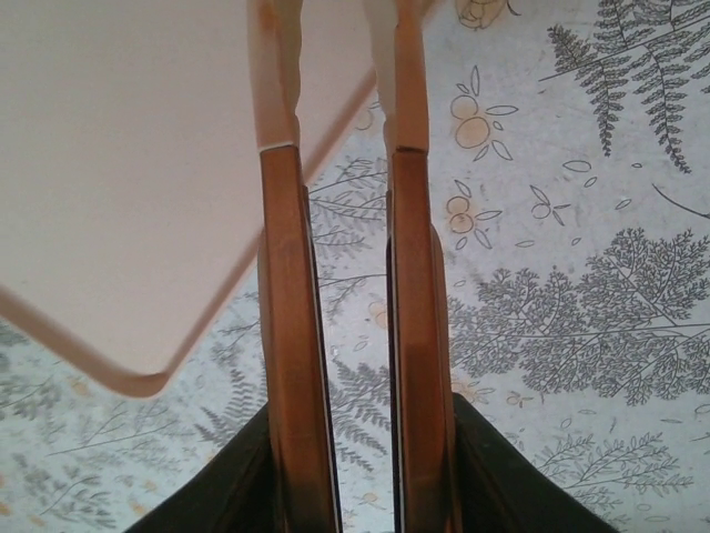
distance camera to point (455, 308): 20.0 cm
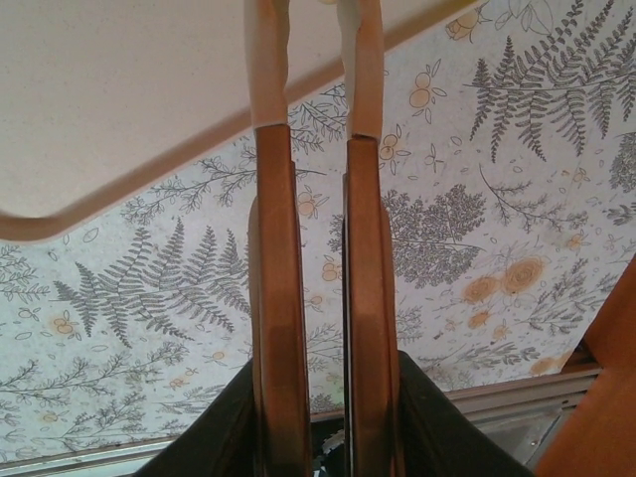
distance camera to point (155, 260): 24.2 cm
